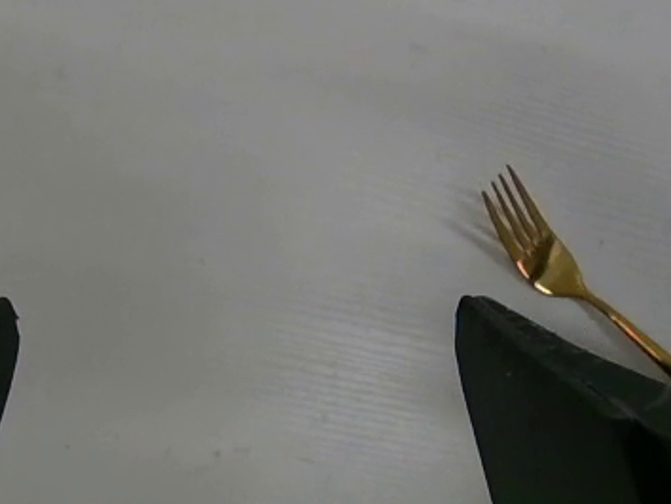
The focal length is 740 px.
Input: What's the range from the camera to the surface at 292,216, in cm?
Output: 29.4
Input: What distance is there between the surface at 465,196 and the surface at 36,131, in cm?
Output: 17.6
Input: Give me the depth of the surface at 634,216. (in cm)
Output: 32.7
